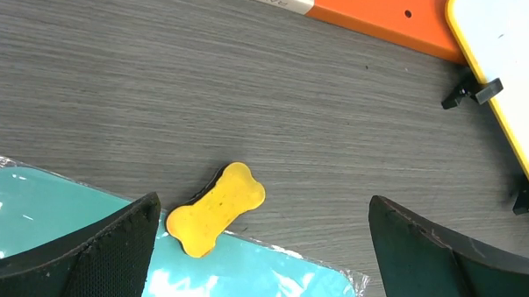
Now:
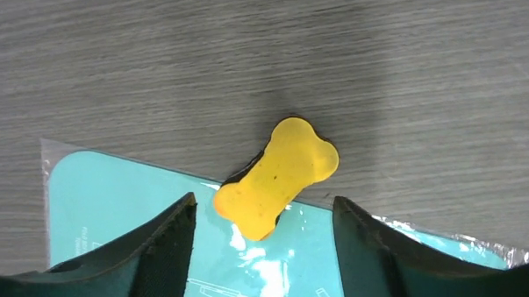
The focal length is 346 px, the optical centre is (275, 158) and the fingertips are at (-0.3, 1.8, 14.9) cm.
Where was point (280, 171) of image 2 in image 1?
[225, 199]
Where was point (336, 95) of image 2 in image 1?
[259, 157]
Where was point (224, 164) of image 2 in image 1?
[170, 197]
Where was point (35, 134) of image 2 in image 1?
out of view
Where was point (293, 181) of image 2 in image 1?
[234, 208]
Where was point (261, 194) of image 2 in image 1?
[208, 216]
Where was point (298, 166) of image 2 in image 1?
[239, 196]
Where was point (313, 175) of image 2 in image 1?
[248, 204]
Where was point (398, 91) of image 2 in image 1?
[294, 161]
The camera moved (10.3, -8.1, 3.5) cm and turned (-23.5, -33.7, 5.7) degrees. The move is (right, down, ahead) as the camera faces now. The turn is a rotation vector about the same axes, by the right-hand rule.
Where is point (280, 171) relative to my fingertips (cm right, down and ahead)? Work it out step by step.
In image 1: (225, 199)
Lens distortion: small
Without the rotation = (225, 199) rotated by (23.5, 33.7, -5.7) degrees = (442, 40)
Shift in x = 442 - 280 = 162 px
Pixels from centre = 442 - 275 = 167 px
Depth = (focal length · move right - pixels from centre · move ahead) / shift = (346 · 10.3 - 167 · 3.5) / 162 = (3563.8 - 584.5) / 162 = 2979.3 / 162 = 18.4 cm
Right of the camera = (x - centre x) · depth / focal length = (280 - 275) · 18.4 / 346 = 0.3 cm
Down from the camera = (y - centre y) · depth / focal length = (171 - 158) · 18.4 / 346 = 0.7 cm
Offset = (right, down, depth) - fingertips = (0.3, 0.7, 18.4) - (-0.3, 1.8, 14.9) = (0.6, -1.1, 3.5) cm
Between the fingers? no
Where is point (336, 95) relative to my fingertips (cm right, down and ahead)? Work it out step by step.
In image 1: (259, 157)
Lens distortion: small
Without the rotation = (259, 157) rotated by (23.5, 33.7, -5.7) degrees = (488, -23)
Shift in x = 488 - 336 = 152 px
Pixels from centre = 488 - 275 = 213 px
Depth = (focal length · move right - pixels from centre · move ahead) / shift = (346 · 10.3 - 213 · 3.5) / 152 = (3563.8 - 745.5) / 152 = 2818.3 / 152 = 18.5 cm
Right of the camera = (x - centre x) · depth / focal length = (336 - 275) · 18.5 / 346 = 3.3 cm
Down from the camera = (y - centre y) · depth / focal length = (95 - 158) · 18.5 / 346 = -3.4 cm
Offset = (right, down, depth) - fingertips = (3.3, -3.4, 18.5) - (-0.3, 1.8, 14.9) = (3.6, -5.2, 3.6) cm
Between the fingers? no
